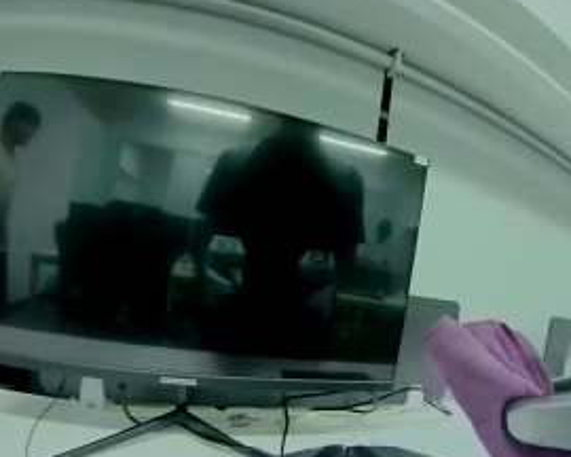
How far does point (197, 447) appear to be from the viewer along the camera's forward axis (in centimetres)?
37.5

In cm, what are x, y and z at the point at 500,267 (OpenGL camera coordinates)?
(81.1, -12.4, -104.2)

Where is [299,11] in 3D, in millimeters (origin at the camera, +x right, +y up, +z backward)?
(23, 652, -904)

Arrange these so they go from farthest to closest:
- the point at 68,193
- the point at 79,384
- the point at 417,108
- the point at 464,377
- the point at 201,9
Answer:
the point at 417,108, the point at 201,9, the point at 79,384, the point at 68,193, the point at 464,377

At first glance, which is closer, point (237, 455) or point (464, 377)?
point (464, 377)

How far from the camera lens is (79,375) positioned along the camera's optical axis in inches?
13.32

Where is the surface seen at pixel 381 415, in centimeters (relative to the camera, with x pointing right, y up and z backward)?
(18.3, -36.6, -53.6)

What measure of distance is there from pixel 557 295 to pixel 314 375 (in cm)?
140.9

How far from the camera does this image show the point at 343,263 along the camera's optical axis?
1.372 feet

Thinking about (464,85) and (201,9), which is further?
(464,85)

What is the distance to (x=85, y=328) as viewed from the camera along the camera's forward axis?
347mm

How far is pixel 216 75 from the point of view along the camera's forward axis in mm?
873

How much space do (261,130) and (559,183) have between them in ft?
5.034

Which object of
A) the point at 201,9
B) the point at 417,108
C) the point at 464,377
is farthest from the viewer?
the point at 417,108

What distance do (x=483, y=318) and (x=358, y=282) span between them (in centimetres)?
88.0

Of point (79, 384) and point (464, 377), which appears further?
point (79, 384)

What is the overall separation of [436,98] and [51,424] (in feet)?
4.364

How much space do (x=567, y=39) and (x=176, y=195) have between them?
4.764 feet

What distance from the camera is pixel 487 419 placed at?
5.55 inches

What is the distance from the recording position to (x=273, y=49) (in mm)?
922

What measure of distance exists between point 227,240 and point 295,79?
707 mm

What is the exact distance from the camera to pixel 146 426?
0.378 meters

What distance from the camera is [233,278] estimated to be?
1.273 feet
